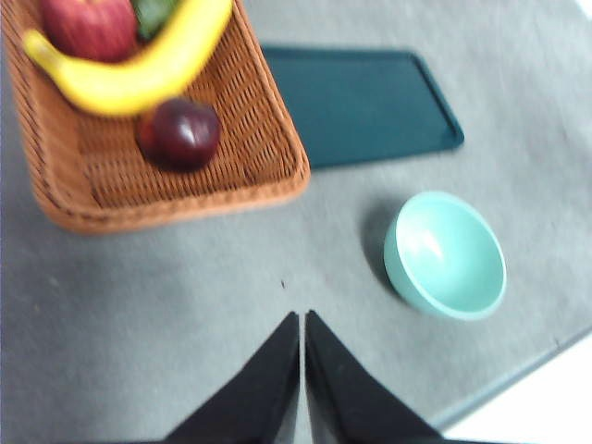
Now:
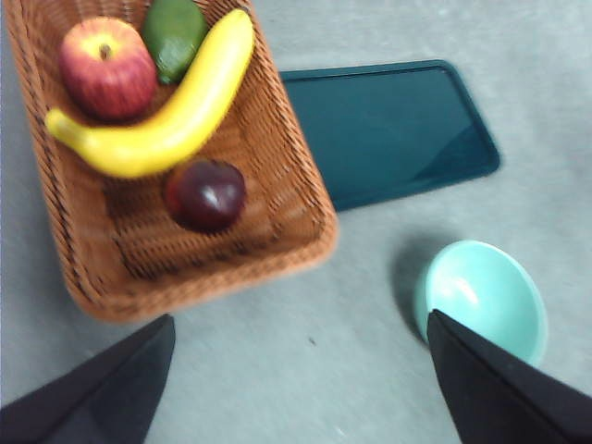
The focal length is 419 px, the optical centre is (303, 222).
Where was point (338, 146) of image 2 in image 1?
[310, 113]
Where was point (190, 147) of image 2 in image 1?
[166, 89]
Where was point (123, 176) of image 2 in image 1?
[97, 110]
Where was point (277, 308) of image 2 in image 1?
[248, 251]
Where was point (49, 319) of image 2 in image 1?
[15, 243]
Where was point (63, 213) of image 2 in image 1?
[36, 129]
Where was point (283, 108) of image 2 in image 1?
[257, 61]
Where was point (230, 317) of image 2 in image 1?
[201, 256]
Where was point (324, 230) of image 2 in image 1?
[296, 170]
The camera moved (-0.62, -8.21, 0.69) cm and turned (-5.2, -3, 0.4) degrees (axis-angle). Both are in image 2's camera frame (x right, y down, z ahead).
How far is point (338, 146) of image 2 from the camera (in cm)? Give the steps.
Same point in image 1: (310, 113)
Lens distortion: small
With the camera's turn undone = (310, 113) rotated by (5.2, 3, -0.4) degrees = (332, 71)
Parallax in y = 71 - 146 = -75 px
Pixels from centre = 71 - 222 = -151 px
Depth = (focal length · move down - pixels from centre · move ahead) / parallax = (419 · (-8.21) - (-151) · 0.69) / (-75) = (-3439.99 - (-104.19)) / (-75) = -3335.8 / (-75) = 44.5 cm
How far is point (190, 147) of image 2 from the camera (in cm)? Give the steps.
Same point in image 1: (166, 89)
Lens distortion: small
With the camera's turn undone = (166, 89) rotated by (5.2, 3, -0.4) degrees = (185, 49)
Parallax in y = 49 - 147 = -98 px
Pixels from centre = 49 - 222 = -173 px
Depth = (focal length · move down - pixels from centre · move ahead) / parallax = (419 · (-8.21) - (-173) · 0.69) / (-98) = (-3439.99 - (-119.37)) / (-98) = -3320.62 / (-98) = 33.9 cm
